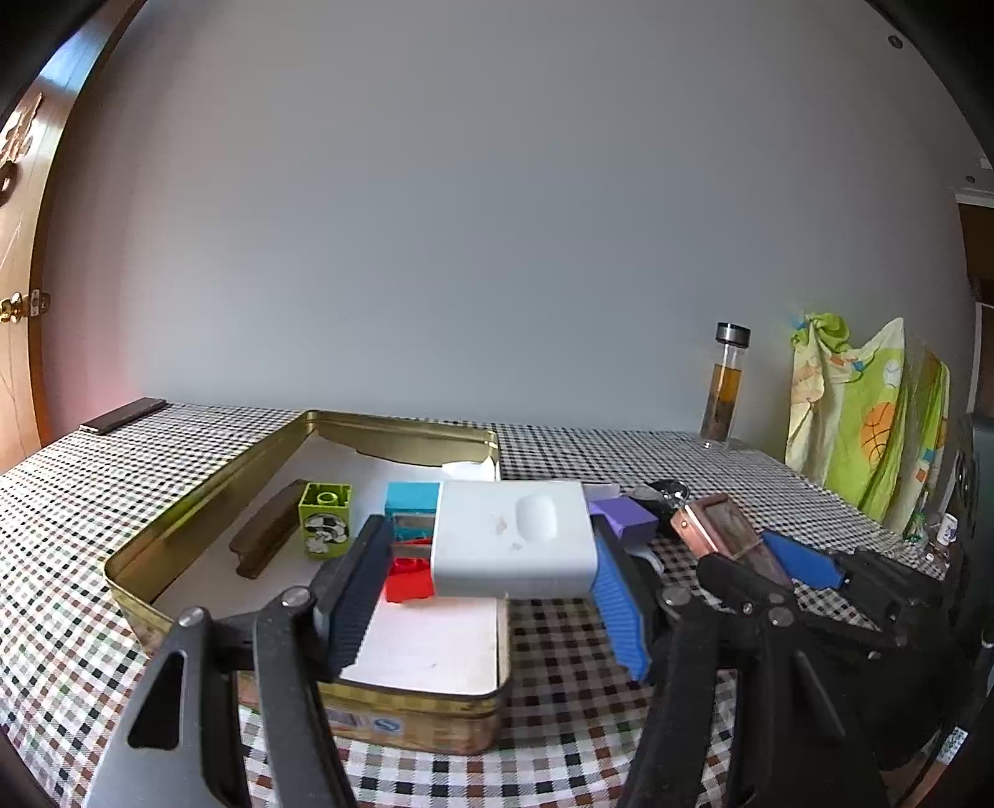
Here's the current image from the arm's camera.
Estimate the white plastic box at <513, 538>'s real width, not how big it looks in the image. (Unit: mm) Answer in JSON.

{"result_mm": 46}

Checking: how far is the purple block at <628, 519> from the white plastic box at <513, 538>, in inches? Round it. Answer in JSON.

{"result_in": 6}

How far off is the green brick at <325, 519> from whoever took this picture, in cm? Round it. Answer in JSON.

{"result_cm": 21}

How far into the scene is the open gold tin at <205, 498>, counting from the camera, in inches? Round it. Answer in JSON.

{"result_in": 8}

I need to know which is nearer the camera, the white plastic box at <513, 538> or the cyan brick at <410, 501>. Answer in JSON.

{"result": "white plastic box"}

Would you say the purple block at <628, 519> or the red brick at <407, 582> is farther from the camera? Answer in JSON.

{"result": "purple block"}

